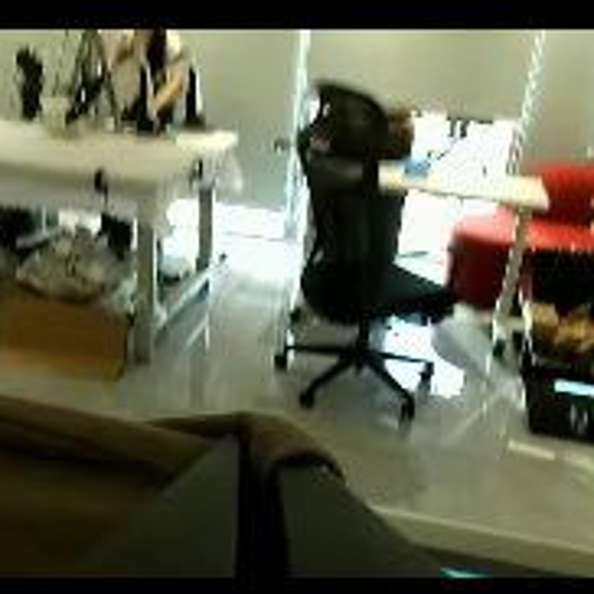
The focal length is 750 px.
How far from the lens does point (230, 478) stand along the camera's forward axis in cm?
13.1

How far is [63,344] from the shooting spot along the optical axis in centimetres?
212.5

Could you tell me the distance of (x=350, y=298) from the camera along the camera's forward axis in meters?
1.922

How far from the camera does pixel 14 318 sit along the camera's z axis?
2.110 meters

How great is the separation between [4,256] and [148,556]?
2745 mm

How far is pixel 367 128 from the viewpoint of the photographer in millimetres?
1824

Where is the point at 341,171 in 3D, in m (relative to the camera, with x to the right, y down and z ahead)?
(0.105, -0.305, 1.857)

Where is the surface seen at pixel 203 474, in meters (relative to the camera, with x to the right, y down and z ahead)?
(-0.017, 0.032, 0.132)

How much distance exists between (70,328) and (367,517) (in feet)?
6.879

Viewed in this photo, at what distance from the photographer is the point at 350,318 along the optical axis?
1906 millimetres

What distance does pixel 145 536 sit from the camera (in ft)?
0.348

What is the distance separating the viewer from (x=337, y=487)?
13.2cm

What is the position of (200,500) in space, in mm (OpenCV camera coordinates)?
(-16, 33, 120)

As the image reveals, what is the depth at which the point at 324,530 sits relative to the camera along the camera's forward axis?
0.371 ft
